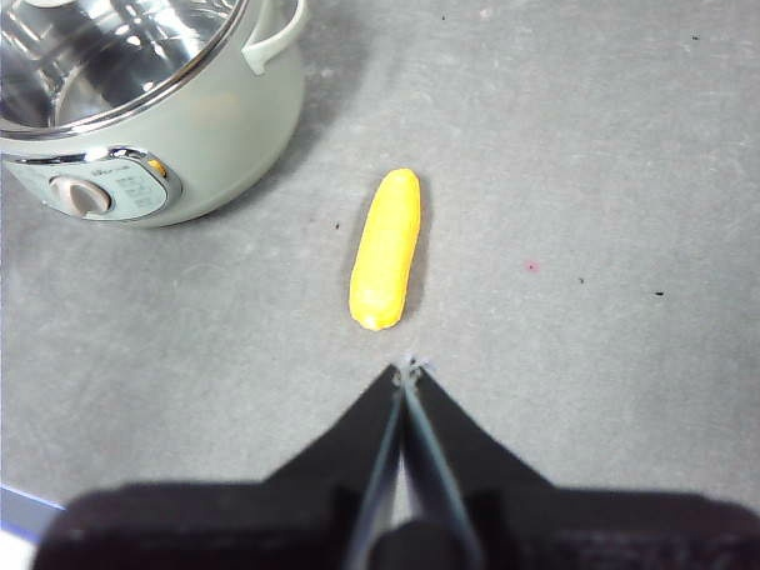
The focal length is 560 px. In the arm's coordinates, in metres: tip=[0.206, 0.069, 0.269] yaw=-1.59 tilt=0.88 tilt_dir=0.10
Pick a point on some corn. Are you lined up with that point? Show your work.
Corn: pixel (385, 249)
Spot straight below the gripper: (459, 501)
Error right in the image: about -0.046 m
Error up in the image: about 0.164 m
Image right, in the arm's axes = (cos(yaw), sin(yaw)) = (cos(-1.59), sin(-1.59)) = (-0.019, -1.000)
Image up, in the arm's axes = (-sin(yaw), cos(yaw)) = (1.000, -0.019)
Move = error right * image right + error up * image up = -0.046 * (-0.019, -1.000) + 0.164 * (1.000, -0.019) = (0.165, 0.043) m
Target = tip + move = (0.206, 0.069) + (0.165, 0.043) = (0.371, 0.112) m
Distance to move = sqrt(0.165^2 + 0.043^2) = 0.171 m
Lined up (within 0.02 m)? 0.171 >= 0.02, so no
